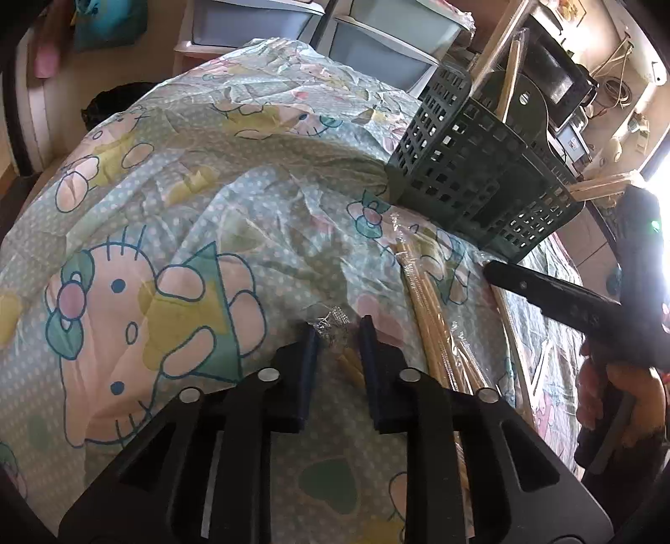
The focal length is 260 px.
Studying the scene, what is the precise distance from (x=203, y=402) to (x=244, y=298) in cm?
5.4

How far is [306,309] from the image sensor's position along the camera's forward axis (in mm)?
120

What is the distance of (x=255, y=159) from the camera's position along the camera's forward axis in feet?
0.531

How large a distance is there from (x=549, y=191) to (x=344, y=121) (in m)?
0.211

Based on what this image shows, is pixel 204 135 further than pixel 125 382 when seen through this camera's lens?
Yes

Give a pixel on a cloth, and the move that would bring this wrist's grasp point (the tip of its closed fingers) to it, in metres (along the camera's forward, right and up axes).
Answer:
(385, 317), offset (0.004, 0.028, 0.007)

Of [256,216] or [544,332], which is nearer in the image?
[256,216]

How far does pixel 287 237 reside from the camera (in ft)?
0.455

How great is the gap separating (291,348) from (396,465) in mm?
78

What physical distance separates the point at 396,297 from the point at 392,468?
94 mm

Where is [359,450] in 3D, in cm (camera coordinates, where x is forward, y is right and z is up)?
(9.3, 1.1, -8.1)

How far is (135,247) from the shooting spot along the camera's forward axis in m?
0.097

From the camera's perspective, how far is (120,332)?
0.256ft

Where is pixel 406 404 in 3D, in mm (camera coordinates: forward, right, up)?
(69, 22, -42)

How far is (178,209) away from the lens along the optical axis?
4.68 inches

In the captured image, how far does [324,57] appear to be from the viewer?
1.418ft

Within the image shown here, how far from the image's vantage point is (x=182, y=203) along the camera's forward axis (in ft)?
0.400
